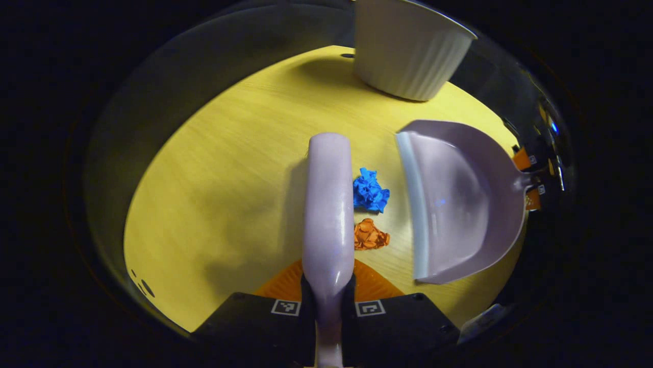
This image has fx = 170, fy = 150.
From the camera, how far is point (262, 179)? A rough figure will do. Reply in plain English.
Roughly 169 mm from the viewpoint.
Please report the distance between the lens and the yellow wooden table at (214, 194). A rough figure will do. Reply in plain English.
Maybe 163 mm.
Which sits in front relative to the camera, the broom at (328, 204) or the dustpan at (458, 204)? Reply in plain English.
Going with the broom.
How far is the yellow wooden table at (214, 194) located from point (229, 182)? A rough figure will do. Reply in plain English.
Just about 26 mm.
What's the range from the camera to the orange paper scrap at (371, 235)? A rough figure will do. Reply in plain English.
140 mm.
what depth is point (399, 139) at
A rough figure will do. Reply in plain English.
About 185 mm.
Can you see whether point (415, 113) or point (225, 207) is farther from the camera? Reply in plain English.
That's point (415, 113).
